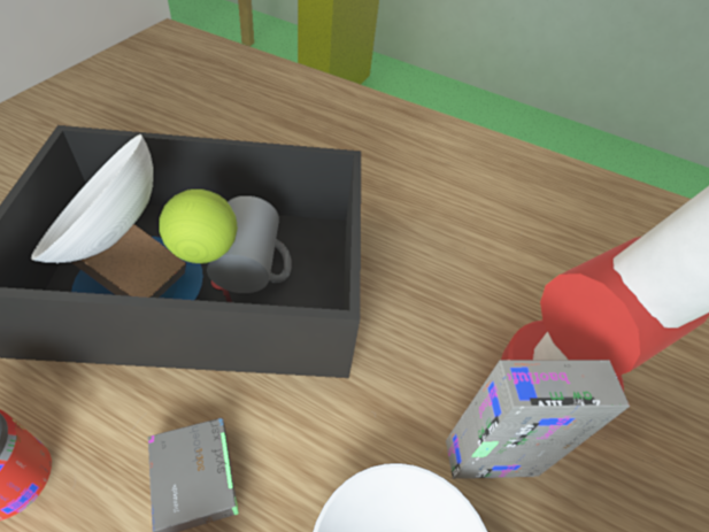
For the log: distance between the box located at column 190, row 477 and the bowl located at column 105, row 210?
10.1 inches.

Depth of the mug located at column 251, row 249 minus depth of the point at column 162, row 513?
4.9 inches.

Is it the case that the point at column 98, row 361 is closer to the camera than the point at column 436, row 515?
Nope.

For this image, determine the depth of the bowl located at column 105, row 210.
17.3 inches.

